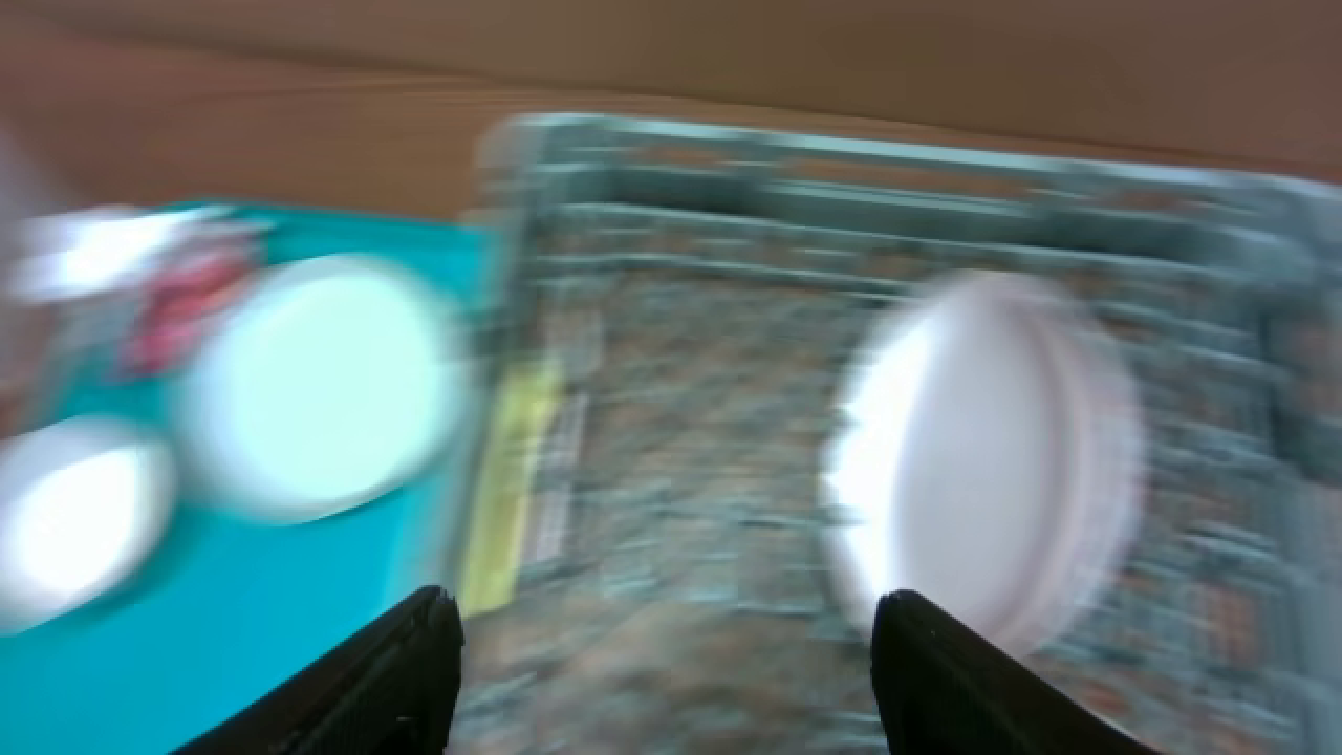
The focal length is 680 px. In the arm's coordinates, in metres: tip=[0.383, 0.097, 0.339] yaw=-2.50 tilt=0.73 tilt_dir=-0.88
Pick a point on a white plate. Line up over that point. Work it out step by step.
White plate: at (328, 376)
Going straight down, the gripper lands at: (694, 595)
Gap right in the picture ≈ -0.255 m
Gap up in the picture ≈ 0.145 m
Picture right, in the arm's axes = (cos(yaw), sin(yaw)) = (cos(-2.50), sin(-2.50)) = (-0.801, -0.598)
Picture up, in the arm's axes = (-sin(yaw), cos(yaw)) = (0.598, -0.801)
Move = gap right * picture right + gap up * picture up = -0.255 * (-0.801, -0.598) + 0.145 * (0.598, -0.801) = (0.291, 0.036) m
Goal = tip + move = (0.383, 0.097) + (0.291, 0.036) = (0.674, 0.133) m
Distance to move = sqrt(0.291^2 + 0.036^2) = 0.293 m
Lined up to begin with (within 0.02 m)? 0.293 >= 0.02, so no
